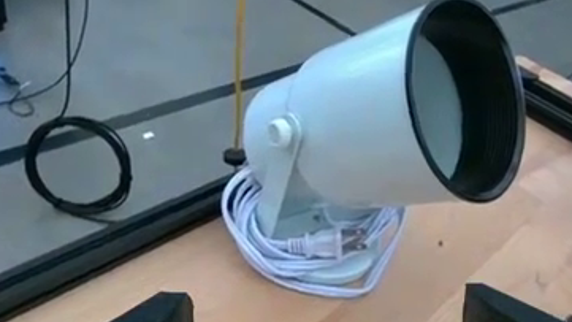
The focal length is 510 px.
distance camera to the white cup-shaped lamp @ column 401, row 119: 0.245 m
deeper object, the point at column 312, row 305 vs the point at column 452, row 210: the point at column 452, row 210
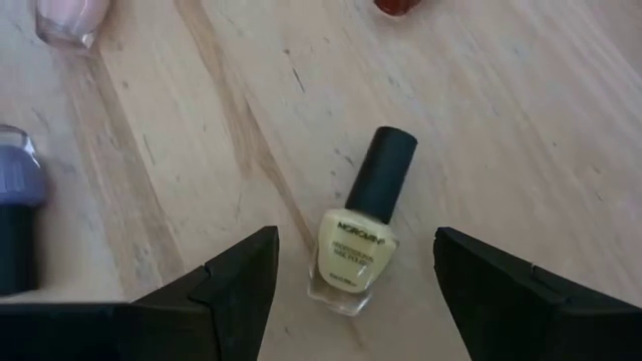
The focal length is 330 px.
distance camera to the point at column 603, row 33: 0.129 m
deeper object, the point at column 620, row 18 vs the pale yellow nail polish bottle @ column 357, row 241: the point at column 620, row 18
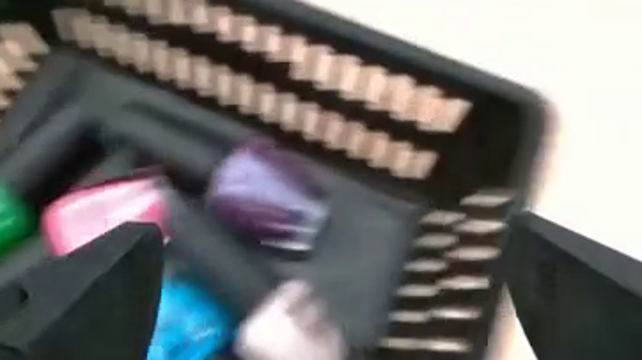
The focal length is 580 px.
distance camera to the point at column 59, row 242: 0.144 m
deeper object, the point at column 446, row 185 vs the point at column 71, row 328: the point at column 446, row 185
